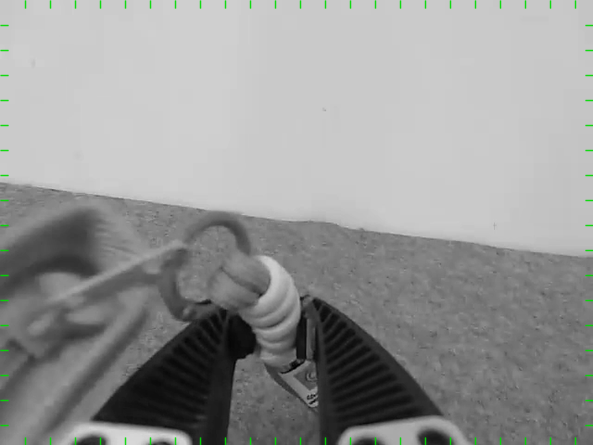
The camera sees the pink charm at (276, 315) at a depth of 11 cm.
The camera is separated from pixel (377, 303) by 36 cm.
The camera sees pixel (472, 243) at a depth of 46 cm.
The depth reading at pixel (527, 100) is 40 cm.
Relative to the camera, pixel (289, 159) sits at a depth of 43 cm.
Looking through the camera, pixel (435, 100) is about 40 cm away.
